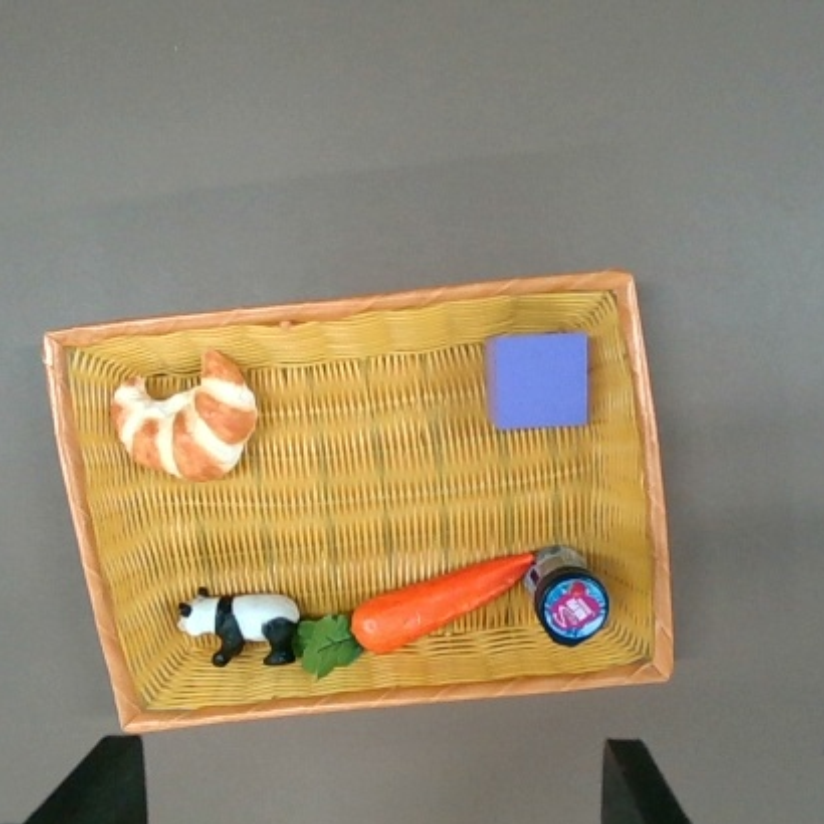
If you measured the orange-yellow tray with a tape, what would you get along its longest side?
39.6 centimetres.
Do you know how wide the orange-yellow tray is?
27.8 centimetres.
